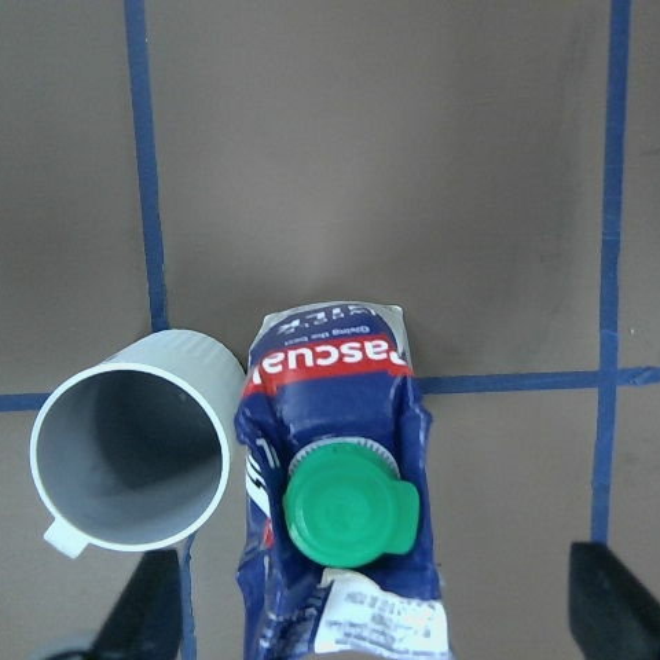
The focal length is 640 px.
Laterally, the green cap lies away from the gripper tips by 0.5 cm to the left.
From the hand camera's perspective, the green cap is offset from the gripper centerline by 1.2 cm up.
